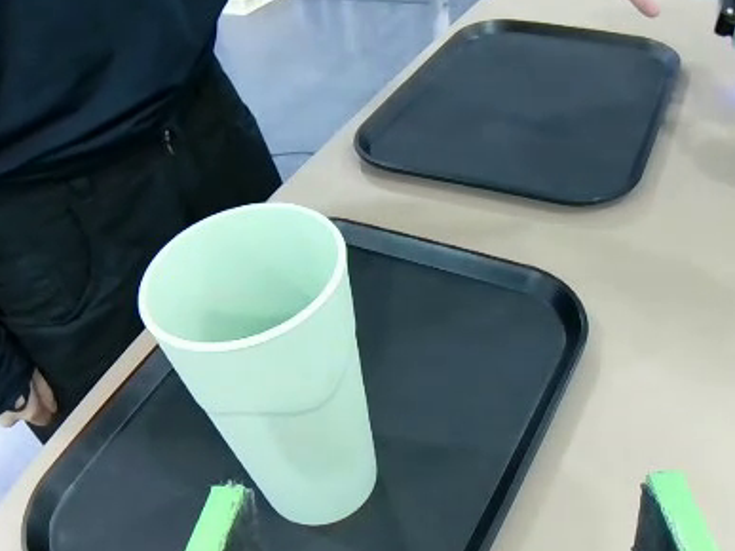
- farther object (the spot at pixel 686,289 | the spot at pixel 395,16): The spot at pixel 395,16.
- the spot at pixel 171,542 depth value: 14 inches.
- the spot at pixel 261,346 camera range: 10 inches.
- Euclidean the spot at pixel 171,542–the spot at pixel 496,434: 8 inches.
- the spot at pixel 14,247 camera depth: 21 inches.
